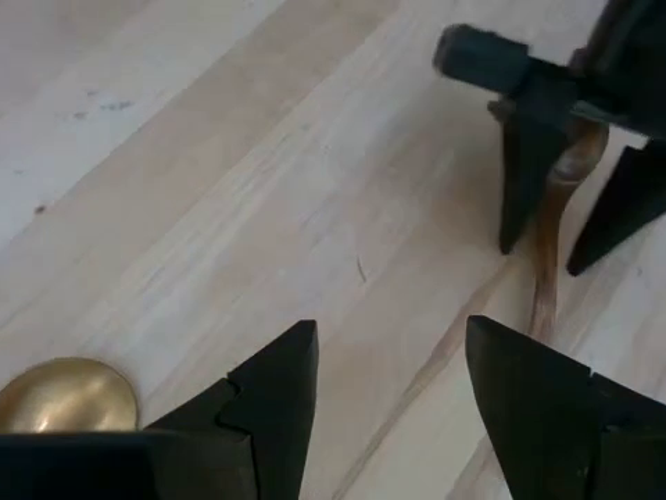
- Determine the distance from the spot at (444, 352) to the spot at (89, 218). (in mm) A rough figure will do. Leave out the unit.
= 194
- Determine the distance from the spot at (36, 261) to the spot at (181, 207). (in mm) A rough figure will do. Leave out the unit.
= 69
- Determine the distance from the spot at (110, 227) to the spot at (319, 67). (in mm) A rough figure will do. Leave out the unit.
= 146
